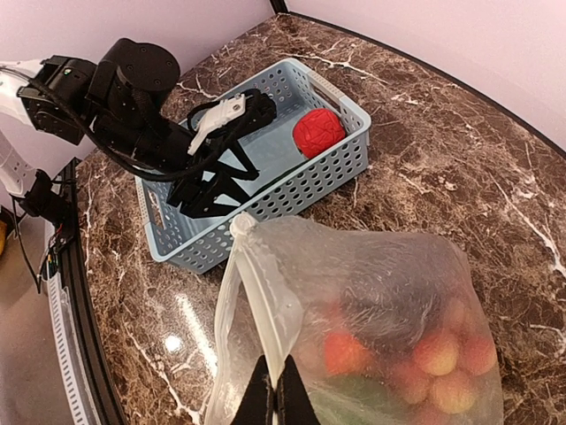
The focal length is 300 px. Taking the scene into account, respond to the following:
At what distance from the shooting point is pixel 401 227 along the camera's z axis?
33.2 centimetres

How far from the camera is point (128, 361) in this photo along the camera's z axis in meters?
0.364

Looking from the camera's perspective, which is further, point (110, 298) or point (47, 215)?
point (47, 215)

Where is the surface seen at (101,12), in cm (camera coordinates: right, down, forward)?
(-40.1, -46.2, 51.4)

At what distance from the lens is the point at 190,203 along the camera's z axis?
0.317 m

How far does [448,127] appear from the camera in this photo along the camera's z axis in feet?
1.215

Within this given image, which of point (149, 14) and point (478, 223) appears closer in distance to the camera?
point (478, 223)

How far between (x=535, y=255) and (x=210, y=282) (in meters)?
0.403

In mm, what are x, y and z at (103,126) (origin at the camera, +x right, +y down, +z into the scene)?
(-169, -85, 257)

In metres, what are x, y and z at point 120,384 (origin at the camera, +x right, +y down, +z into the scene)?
(-0.221, 0.246, 0.349)

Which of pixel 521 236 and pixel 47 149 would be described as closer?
pixel 521 236

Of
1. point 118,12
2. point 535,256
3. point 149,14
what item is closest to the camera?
point 535,256

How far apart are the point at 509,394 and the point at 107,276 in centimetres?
58.3

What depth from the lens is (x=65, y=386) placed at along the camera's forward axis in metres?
0.374

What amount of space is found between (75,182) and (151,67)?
584 mm

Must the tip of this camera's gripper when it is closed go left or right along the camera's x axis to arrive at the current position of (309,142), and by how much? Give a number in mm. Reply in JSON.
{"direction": "right", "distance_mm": 44}

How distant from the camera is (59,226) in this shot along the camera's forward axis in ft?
1.849

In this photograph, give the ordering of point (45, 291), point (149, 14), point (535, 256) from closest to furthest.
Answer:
point (535, 256) < point (45, 291) < point (149, 14)

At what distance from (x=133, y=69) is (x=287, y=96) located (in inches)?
12.10

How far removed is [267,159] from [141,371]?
35.7cm

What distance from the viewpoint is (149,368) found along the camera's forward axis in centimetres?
34.9

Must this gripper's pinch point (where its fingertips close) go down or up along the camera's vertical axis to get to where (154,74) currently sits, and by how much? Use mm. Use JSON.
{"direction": "up", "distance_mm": 167}

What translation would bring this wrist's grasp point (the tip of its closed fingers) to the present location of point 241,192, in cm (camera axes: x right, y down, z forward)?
(-3.6, -7.4, 23.0)

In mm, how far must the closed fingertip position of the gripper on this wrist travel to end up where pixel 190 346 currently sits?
299

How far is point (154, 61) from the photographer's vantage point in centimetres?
22.3

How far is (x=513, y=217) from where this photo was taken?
0.283m

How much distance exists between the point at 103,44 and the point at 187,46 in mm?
220
